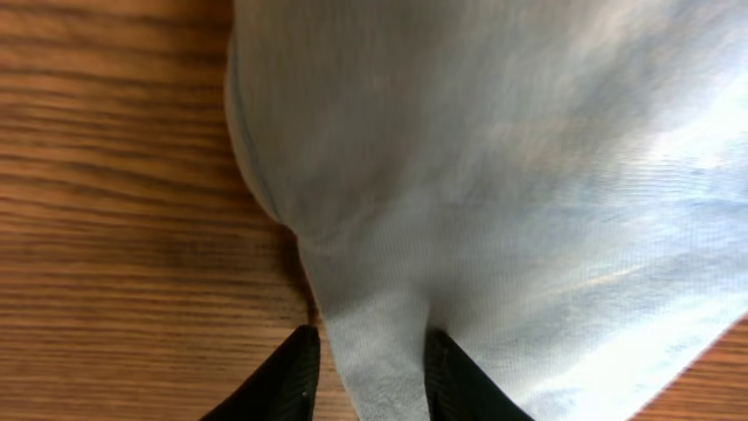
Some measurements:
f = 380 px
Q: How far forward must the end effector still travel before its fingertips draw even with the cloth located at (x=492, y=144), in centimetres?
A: 0.5
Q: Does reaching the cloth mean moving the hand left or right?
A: right
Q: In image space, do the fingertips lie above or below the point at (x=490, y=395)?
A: above
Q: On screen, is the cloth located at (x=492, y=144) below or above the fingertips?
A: above
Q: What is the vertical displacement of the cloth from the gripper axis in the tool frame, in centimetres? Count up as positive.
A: 5.1
